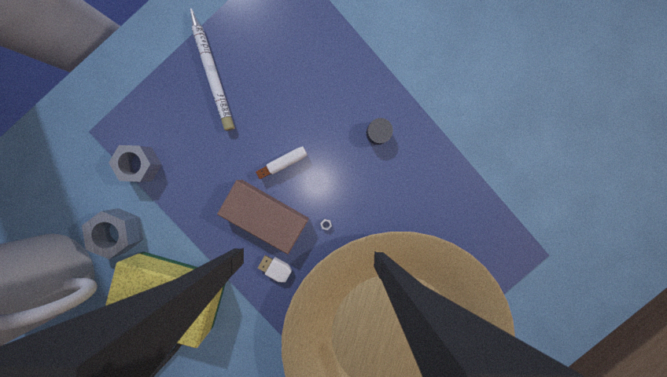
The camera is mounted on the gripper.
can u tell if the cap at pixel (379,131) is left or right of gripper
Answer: right
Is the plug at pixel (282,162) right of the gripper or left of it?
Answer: left
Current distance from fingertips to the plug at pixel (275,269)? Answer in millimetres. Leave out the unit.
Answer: 106
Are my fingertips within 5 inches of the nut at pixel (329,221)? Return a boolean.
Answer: true
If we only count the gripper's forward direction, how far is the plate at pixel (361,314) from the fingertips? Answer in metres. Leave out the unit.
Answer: 0.094
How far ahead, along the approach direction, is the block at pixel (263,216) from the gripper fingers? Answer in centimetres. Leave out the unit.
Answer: 8.0
